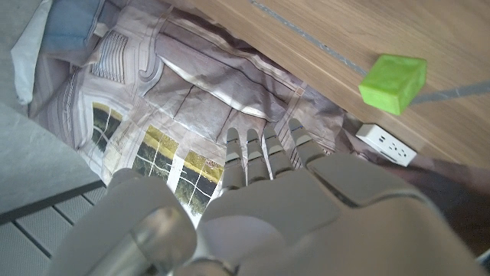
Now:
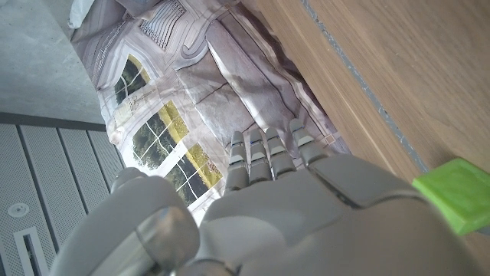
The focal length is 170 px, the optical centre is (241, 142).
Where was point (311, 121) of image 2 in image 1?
[279, 83]
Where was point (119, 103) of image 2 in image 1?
[103, 151]
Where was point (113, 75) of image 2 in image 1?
[86, 129]
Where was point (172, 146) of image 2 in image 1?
[169, 164]
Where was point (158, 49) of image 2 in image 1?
[117, 85]
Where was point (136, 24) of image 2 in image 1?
[86, 71]
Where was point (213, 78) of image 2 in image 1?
[179, 87]
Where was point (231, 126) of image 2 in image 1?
[213, 121]
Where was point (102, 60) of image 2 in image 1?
[69, 119]
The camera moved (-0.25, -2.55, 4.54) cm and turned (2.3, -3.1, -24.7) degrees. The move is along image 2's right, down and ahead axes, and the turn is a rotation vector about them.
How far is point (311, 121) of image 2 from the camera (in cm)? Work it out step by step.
Same point in image 1: (279, 83)
Lens distortion: small, but non-square pixels can throw off triangulation
Depth ≈ 58.1 cm
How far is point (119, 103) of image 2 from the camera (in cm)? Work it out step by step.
Same point in image 1: (103, 151)
Lens distortion: small
Corrected for the turn = (103, 151) rotated by (-2.3, 3.1, 24.7) degrees = (125, 103)
Parallax in x = 125 - 119 = 6 px, too small to triangulate
Depth ≈ 75.3 cm
